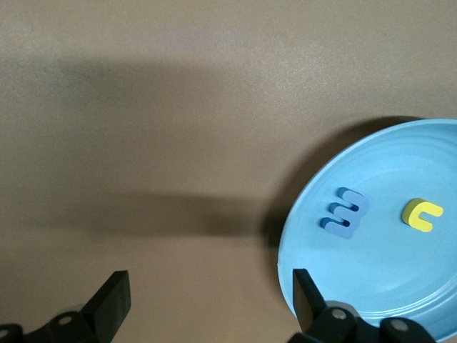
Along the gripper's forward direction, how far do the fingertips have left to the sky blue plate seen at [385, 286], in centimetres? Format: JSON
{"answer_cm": 6.7}

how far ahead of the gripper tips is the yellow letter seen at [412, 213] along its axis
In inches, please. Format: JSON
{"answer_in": 1.9}

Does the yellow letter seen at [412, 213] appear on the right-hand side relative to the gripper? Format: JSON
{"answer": true}

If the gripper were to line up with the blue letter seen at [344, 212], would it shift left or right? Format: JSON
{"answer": "right"}

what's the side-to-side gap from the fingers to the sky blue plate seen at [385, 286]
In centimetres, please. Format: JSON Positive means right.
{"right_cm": 14.6}

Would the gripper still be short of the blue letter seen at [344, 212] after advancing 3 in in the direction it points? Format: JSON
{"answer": false}

